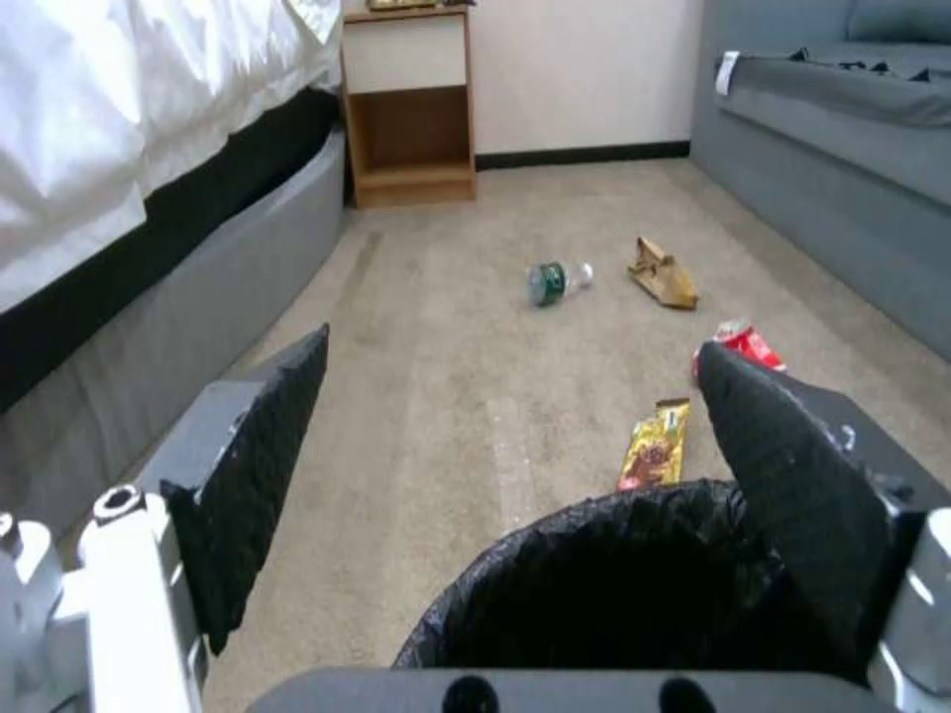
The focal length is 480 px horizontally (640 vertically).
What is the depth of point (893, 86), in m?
0.86
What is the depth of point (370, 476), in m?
0.69
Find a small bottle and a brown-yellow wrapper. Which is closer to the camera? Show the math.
Small bottle: pixel (555, 280), depth ≈ 101.0 cm
Brown-yellow wrapper: pixel (656, 447), depth ≈ 68.2 cm
Compare the depths: 68.2 < 101.0
Closer to the camera: brown-yellow wrapper
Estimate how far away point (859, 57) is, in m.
1.04
